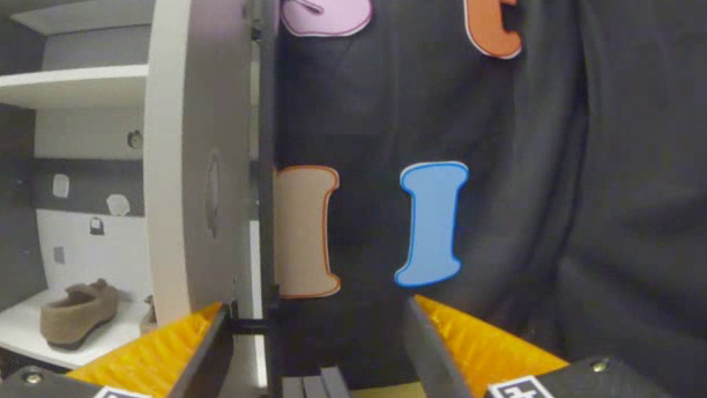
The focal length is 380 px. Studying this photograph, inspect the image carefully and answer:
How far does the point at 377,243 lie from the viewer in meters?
0.765

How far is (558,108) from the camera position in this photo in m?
0.761

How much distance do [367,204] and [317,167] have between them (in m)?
0.133

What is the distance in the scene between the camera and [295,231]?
2.349ft

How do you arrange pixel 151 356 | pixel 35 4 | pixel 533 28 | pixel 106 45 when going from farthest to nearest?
pixel 533 28 > pixel 106 45 > pixel 35 4 > pixel 151 356

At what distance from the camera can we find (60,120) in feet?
1.852

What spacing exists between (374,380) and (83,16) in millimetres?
1093

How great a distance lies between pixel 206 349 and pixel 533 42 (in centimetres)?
93.6

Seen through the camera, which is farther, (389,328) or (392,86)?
(389,328)

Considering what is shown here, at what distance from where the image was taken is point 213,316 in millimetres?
142

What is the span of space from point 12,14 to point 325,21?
0.603m

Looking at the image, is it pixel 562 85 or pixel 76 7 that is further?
pixel 562 85

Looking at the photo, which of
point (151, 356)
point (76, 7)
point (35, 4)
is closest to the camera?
point (151, 356)

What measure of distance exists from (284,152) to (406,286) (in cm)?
42.0

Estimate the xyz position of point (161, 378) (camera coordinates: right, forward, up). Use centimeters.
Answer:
(-5.4, 9.0, -6.4)

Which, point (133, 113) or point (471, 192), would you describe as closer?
point (133, 113)

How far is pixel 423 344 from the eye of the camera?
13.4 centimetres

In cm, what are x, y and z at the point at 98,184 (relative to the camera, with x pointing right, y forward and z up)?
(-49.2, 60.3, 1.7)

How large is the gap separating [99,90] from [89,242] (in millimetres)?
388

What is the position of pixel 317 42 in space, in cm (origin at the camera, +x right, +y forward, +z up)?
(-6.6, 66.6, 34.6)

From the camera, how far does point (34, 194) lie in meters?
0.569

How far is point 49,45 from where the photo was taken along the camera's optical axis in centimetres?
52.0

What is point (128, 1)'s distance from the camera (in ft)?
1.363
